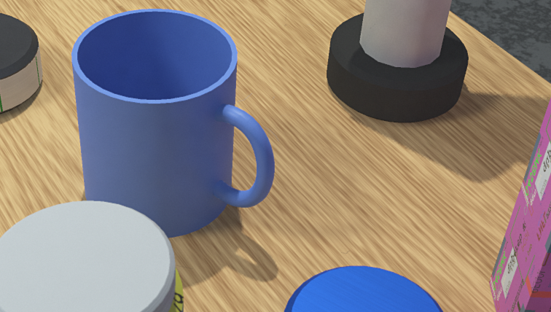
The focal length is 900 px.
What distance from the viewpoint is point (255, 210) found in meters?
0.55

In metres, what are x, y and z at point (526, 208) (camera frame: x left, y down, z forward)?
(-0.128, 0.026, 0.459)

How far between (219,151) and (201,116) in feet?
0.12

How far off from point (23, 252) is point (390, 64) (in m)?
0.34

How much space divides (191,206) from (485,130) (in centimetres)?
22.5

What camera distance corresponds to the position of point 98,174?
510 mm

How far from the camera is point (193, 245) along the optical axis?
52.6cm

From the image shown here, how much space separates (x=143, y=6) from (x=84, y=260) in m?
0.42

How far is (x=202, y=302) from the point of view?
495 mm

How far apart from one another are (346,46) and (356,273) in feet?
0.69

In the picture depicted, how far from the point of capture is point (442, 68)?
61.8cm

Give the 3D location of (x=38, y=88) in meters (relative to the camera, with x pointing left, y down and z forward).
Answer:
(0.164, -0.047, 0.621)

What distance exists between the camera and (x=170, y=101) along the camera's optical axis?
0.47 m

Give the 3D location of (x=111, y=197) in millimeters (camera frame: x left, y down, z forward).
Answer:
(93, 24, 514)

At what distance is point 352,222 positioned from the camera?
0.55 meters

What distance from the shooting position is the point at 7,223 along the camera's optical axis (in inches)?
20.86

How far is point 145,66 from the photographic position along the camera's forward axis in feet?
1.81
